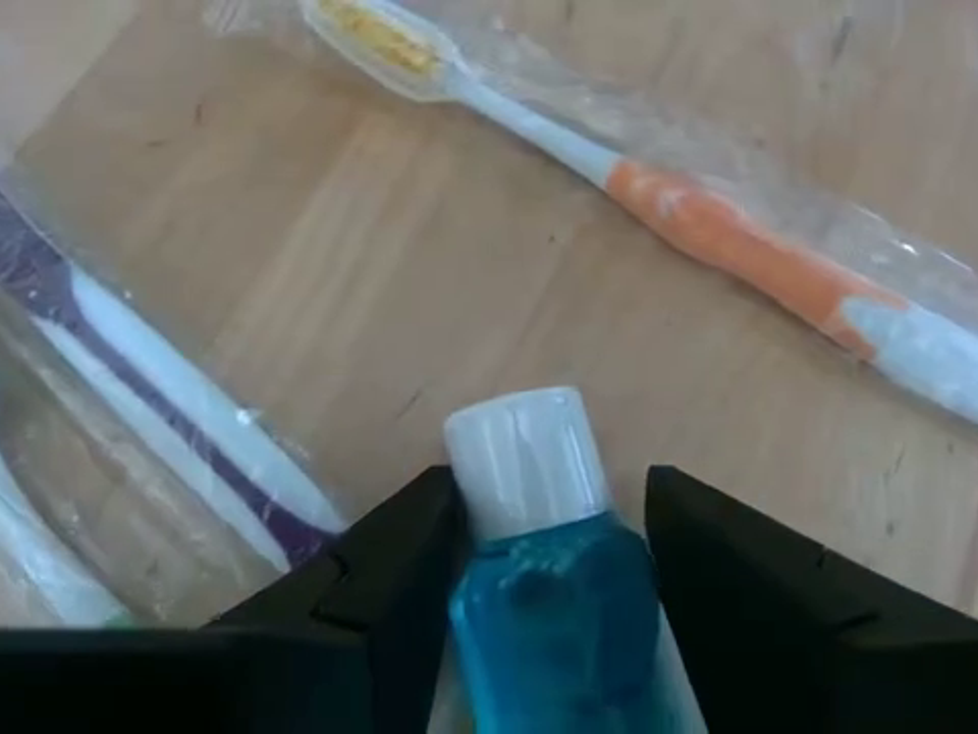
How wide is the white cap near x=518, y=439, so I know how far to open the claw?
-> 2.1cm
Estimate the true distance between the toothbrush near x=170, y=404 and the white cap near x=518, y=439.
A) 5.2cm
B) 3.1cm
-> A) 5.2cm
